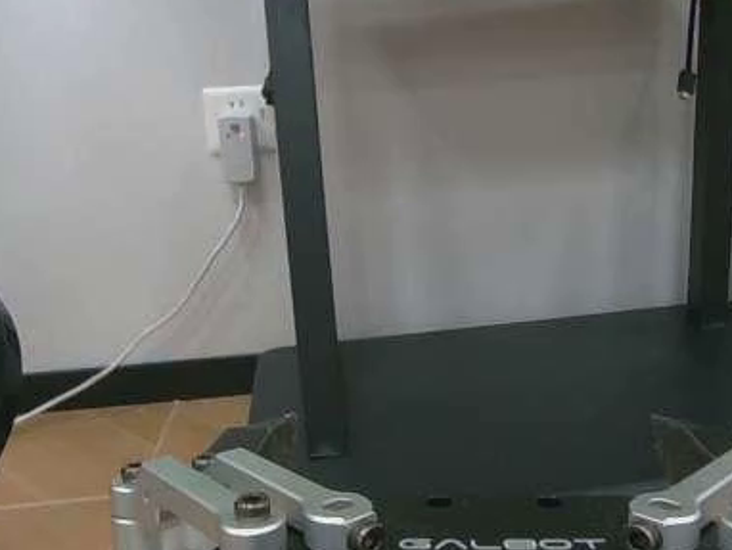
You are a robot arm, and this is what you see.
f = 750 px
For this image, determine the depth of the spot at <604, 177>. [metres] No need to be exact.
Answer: 1.04
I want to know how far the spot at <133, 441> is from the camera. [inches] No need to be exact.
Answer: 40
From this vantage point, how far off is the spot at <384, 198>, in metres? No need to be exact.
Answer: 1.04
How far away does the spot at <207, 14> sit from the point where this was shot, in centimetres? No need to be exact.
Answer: 96
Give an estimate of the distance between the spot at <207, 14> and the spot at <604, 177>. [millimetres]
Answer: 576
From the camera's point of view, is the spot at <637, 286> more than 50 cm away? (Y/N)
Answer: Y
